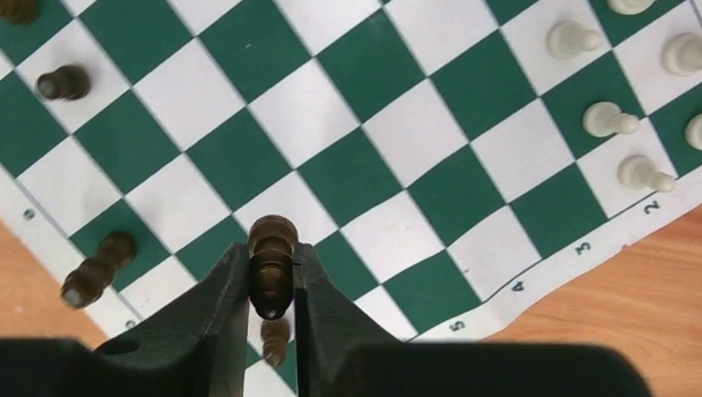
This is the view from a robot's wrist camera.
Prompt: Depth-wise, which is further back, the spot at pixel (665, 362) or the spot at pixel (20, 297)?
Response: spot at pixel (665, 362)

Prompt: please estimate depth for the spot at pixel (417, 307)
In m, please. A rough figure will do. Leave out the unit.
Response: 0.26

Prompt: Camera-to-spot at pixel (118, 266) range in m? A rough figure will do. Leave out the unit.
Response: 0.21

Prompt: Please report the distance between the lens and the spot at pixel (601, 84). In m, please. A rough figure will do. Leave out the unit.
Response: 0.24

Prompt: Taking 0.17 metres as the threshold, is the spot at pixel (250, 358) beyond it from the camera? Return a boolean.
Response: True

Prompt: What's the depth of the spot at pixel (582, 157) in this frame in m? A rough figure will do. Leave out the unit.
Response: 0.25

